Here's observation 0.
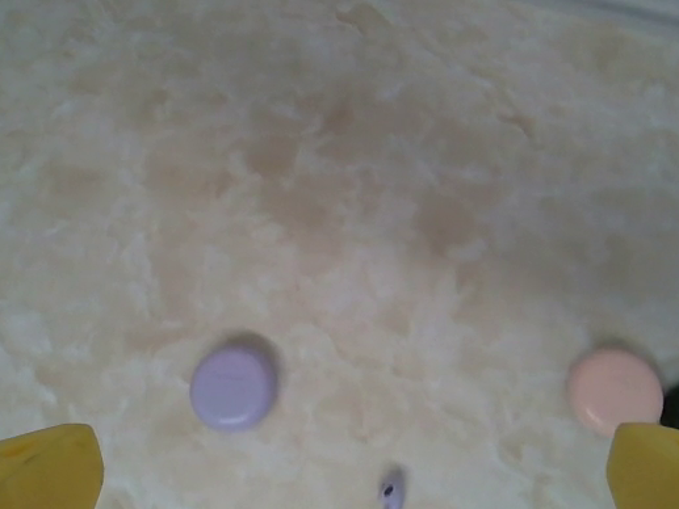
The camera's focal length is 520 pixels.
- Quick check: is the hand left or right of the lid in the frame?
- right
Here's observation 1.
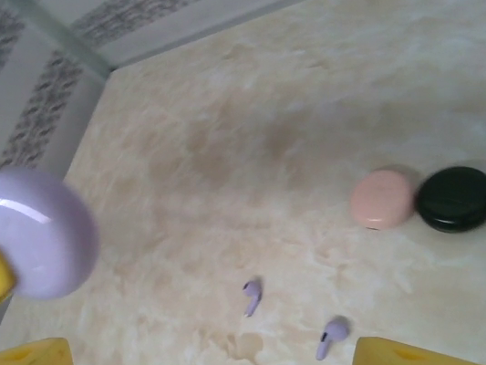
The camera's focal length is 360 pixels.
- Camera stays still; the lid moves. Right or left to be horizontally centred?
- left
